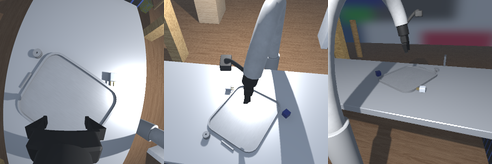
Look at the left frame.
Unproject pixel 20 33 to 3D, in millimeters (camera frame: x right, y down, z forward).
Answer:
(-238, -194, 293)

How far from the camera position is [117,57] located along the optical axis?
1.127ft

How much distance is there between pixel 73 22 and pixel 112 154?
57.1 centimetres

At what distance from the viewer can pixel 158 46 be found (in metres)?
1.170

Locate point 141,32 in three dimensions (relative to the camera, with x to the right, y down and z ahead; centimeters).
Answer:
(30.3, -24.2, 37.5)

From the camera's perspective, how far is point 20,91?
0.287 m

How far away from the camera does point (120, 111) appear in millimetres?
336

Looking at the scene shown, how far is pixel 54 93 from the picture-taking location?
30.2cm

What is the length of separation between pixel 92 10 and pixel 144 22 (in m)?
1.479

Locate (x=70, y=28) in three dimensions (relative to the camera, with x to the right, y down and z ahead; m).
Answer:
(-0.041, -0.202, 0.322)

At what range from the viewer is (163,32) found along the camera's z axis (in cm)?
83.5

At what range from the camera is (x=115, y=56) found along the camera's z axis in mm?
343

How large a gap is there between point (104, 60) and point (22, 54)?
0.984 feet

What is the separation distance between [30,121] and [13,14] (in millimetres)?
1465

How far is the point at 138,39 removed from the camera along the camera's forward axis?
36.8cm

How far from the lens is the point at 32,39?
300 millimetres

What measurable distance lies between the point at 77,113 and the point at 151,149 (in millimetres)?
1694

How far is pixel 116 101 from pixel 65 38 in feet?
0.944
